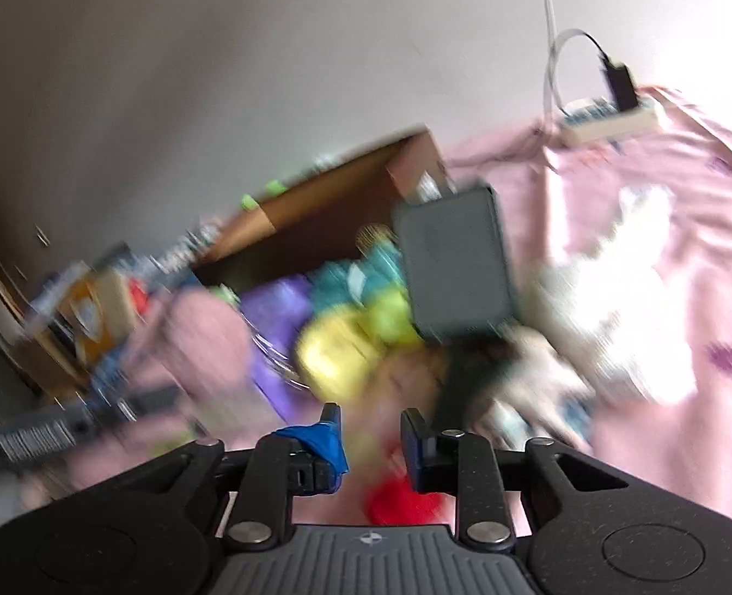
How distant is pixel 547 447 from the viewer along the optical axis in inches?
3.27

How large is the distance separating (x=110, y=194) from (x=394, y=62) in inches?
39.32

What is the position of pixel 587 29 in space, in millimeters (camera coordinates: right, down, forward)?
(402, -499, 544)

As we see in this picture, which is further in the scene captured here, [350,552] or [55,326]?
[55,326]

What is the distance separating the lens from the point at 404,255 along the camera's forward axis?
0.820ft

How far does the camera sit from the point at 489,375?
0.260 metres

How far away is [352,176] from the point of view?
0.592 m

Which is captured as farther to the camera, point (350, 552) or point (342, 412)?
point (342, 412)

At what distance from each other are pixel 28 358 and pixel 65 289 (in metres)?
0.291

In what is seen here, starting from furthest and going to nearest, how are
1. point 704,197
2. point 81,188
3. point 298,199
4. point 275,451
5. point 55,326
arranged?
point 81,188 > point 55,326 > point 298,199 > point 704,197 > point 275,451

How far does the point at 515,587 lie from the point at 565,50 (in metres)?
0.816

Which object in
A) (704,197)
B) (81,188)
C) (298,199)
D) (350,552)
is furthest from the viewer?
(81,188)

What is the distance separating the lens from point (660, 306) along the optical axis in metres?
0.192

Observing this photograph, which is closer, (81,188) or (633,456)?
(633,456)

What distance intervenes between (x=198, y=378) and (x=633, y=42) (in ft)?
2.782

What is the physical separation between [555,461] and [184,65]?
1.063m

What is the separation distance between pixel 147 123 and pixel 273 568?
3.871 ft

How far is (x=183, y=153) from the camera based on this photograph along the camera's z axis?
37.88 inches

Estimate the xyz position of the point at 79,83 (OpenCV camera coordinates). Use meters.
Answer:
(-0.879, -0.670, 0.887)

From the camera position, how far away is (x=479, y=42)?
2.072ft

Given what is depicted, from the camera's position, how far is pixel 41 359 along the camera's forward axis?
101.8 centimetres

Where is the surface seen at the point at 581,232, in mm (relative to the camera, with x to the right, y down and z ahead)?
(201, -63, 339)

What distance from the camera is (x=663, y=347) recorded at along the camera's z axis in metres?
0.173
